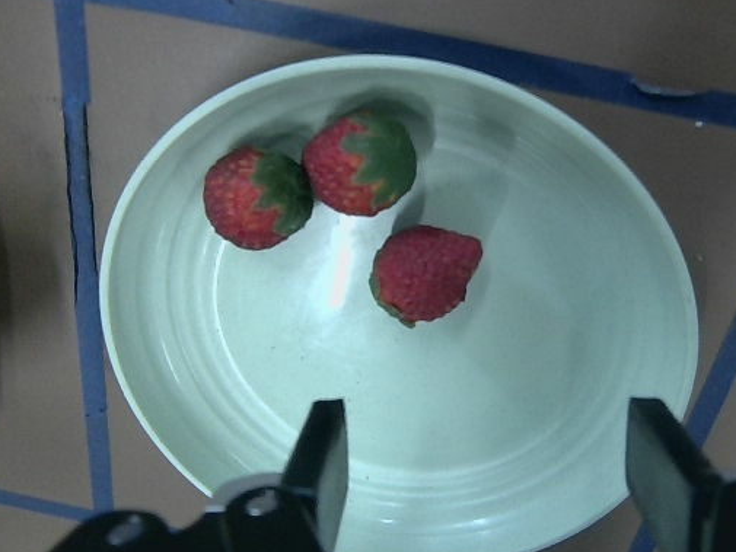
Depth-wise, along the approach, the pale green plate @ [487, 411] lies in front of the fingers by 0.09 m.
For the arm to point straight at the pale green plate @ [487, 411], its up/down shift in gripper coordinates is 0.04 m down.
